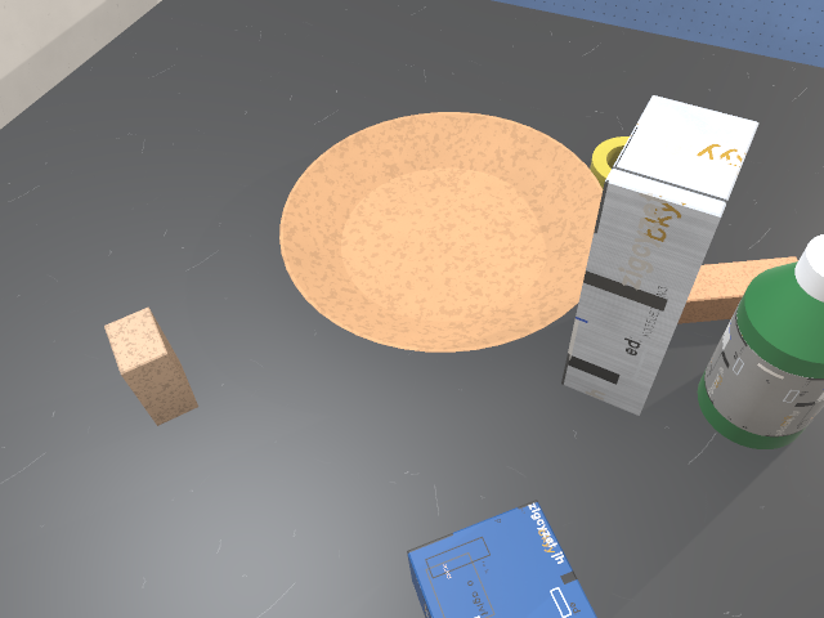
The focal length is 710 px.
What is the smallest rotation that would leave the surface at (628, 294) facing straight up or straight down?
90 deg

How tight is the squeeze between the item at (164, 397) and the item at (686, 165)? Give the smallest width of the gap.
21.1 cm

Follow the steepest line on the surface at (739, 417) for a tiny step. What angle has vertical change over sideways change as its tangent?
90 deg

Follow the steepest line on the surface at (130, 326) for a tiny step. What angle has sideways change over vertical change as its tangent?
90 deg

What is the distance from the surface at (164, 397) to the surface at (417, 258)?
18.1 cm

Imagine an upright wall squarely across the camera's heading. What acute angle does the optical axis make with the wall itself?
37 deg

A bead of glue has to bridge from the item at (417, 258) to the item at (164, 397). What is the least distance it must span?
8.1 cm

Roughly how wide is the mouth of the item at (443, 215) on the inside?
21.0 cm

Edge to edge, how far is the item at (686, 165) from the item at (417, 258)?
0.5 cm

